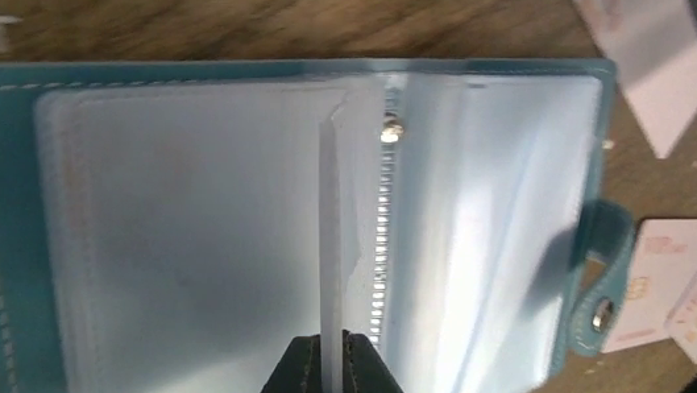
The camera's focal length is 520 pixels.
### Would the white card seen at (x=672, y=245) survive a crop that discards the left half of the image?
yes

### Which way, left or right, should a helper shove the white card seen at (x=672, y=245), as seen by the camera, so the gap between it and the gripper shrinks?
left

